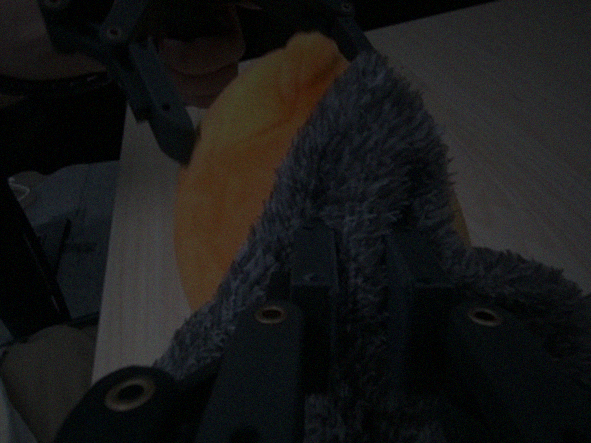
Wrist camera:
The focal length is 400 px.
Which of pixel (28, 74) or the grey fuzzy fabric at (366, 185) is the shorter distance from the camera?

Pixel (28, 74) and the grey fuzzy fabric at (366, 185) differ in depth, and the closer of them is the grey fuzzy fabric at (366, 185).

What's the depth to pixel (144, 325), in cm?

Seen from the camera, pixel (144, 325) lies at a depth of 22.7 centimetres.

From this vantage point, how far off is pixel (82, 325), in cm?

Measured from the camera, pixel (82, 325) is 44.1 centimetres away.

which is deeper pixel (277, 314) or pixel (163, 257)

From the camera's viewpoint, the farther of pixel (277, 314) and pixel (163, 257) is pixel (163, 257).

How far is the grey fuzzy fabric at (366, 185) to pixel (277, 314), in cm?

The distance from the grey fuzzy fabric at (366, 185) to pixel (277, 314) is 4.3 centimetres.

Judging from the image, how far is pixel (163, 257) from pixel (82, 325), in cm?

The distance from pixel (163, 257) to pixel (82, 325) is 24.5 centimetres.

